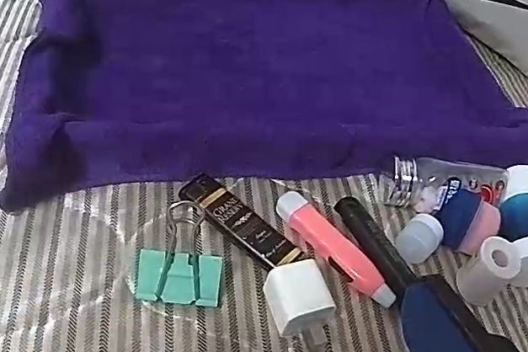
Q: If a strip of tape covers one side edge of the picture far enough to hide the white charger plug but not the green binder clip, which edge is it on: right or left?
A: right
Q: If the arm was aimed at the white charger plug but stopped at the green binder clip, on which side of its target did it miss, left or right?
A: left
